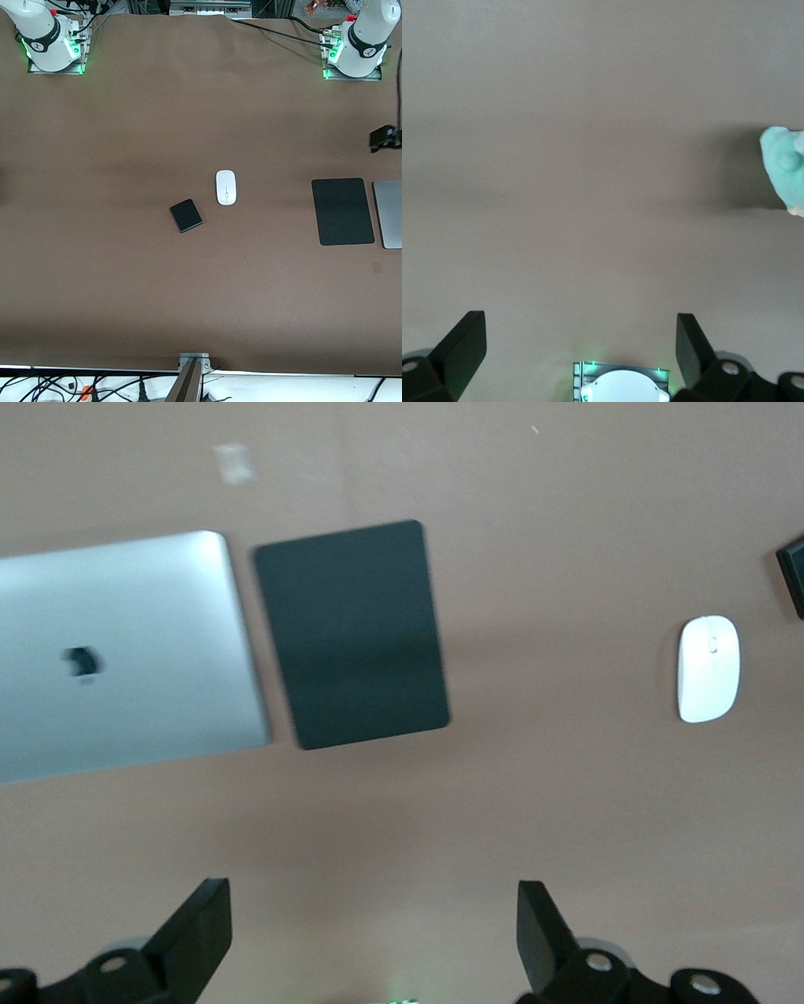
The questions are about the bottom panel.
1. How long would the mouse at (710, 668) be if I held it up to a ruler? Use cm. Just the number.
11.4
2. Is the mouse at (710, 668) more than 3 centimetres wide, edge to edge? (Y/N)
Y.
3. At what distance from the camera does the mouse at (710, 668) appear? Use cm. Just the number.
49.4
